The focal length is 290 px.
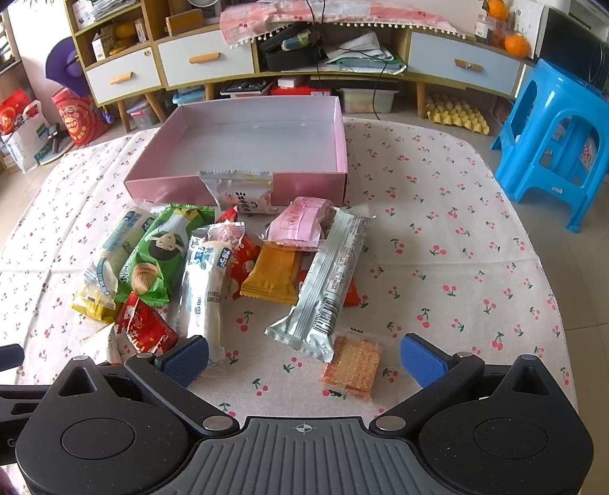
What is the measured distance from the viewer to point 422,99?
3.271 feet

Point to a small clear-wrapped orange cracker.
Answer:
[353, 367]

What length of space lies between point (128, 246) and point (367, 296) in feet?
0.727

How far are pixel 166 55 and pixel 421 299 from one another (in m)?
1.166

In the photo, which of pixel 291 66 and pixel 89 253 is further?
pixel 291 66

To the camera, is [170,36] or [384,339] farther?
[170,36]

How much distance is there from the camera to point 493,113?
114.0 centimetres

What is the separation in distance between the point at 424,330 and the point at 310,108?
348 mm

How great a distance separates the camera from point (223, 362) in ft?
0.675

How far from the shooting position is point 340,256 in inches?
8.88

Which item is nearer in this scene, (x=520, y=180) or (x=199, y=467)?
(x=199, y=467)

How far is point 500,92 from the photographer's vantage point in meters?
0.861

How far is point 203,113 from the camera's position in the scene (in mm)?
415

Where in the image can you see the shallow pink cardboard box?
[336,124]

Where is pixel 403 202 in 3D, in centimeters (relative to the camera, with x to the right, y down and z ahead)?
(11.0, -5.1, 31.4)

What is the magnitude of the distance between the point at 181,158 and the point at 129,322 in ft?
0.864

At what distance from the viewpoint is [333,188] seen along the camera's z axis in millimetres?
293

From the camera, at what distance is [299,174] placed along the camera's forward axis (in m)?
0.279

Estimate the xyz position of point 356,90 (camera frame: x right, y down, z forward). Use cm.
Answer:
(19.5, -59.4, 99.0)
